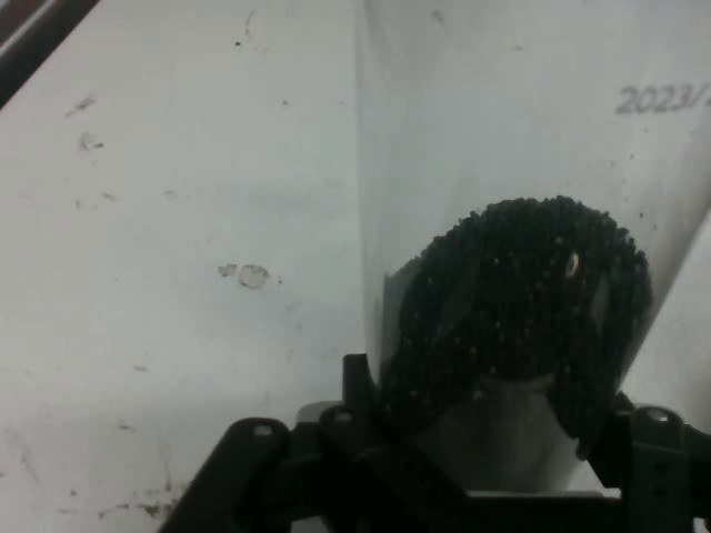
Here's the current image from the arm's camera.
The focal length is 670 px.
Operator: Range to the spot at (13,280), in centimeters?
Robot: about 26.5 cm
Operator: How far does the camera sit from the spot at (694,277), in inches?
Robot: about 10.4 in
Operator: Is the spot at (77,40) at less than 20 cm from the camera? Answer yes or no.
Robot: no
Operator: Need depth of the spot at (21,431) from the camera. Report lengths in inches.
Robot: about 8.6 in
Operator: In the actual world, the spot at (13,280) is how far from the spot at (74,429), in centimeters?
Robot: about 7.9 cm
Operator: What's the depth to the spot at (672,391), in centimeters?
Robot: about 22.6 cm
